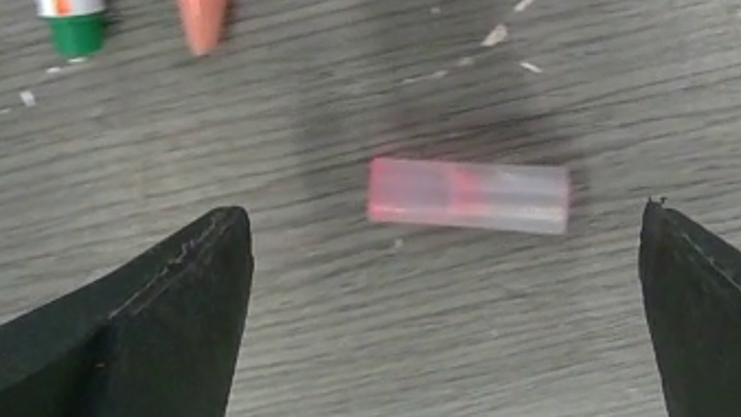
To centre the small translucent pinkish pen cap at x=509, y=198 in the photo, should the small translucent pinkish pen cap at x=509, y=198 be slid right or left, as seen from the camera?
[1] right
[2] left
[2] left

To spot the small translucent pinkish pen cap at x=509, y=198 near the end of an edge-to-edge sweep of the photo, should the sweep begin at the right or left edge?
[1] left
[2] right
[1] left

